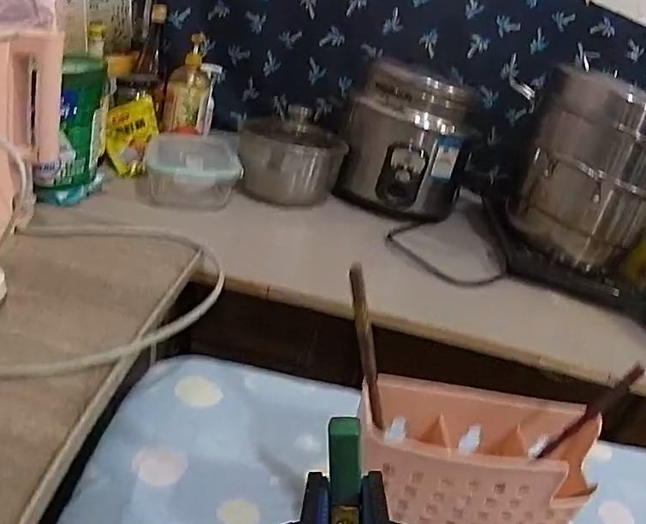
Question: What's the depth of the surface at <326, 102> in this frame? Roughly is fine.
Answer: approximately 114 cm

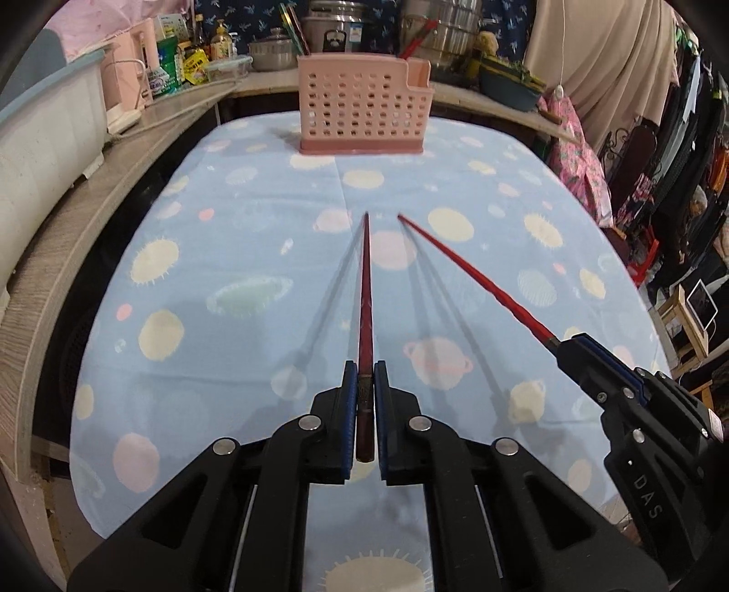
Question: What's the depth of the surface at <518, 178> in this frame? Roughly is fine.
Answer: approximately 38 cm

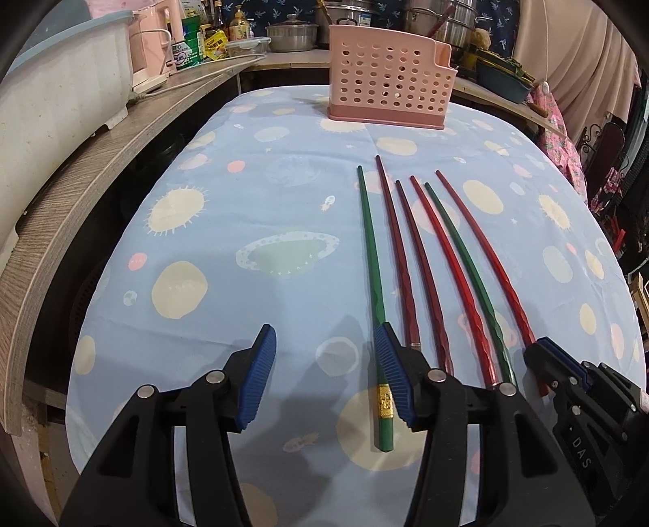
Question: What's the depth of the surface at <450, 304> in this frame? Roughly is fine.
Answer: approximately 15 cm

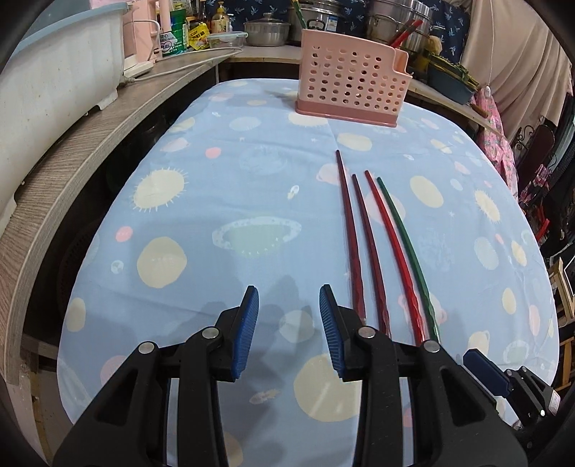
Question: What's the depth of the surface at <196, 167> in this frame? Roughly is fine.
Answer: approximately 23 cm

